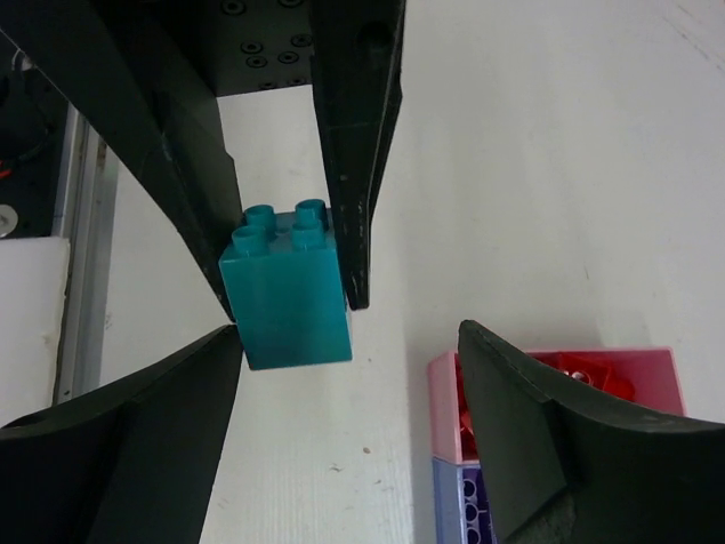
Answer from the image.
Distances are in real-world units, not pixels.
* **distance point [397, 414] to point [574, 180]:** 28.5 centimetres.
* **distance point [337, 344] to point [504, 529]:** 6.4 centimetres.
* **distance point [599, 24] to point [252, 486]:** 59.3 centimetres.
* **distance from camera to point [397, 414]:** 36.2 centimetres.
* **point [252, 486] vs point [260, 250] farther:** Point [252, 486].
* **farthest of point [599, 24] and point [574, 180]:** Point [599, 24].
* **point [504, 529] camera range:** 10.2 centimetres.
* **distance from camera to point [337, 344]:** 13.6 centimetres.
